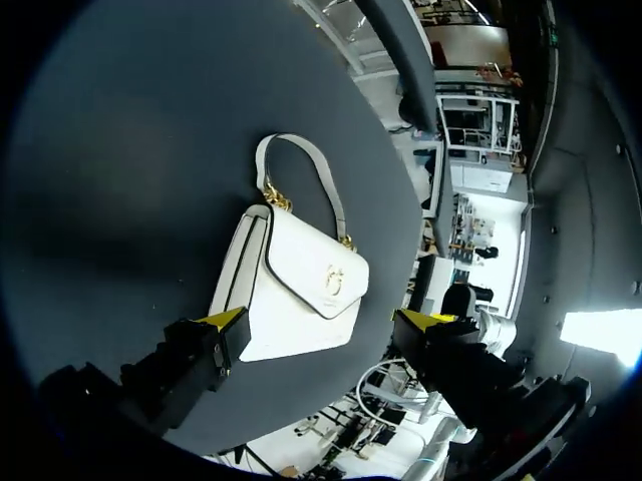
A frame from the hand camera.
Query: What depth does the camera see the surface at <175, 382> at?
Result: About 0.040 m
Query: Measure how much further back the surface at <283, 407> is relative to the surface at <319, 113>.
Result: About 0.041 m
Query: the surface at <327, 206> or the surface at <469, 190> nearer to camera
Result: The surface at <327, 206>
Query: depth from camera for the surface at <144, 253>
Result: About 0.127 m
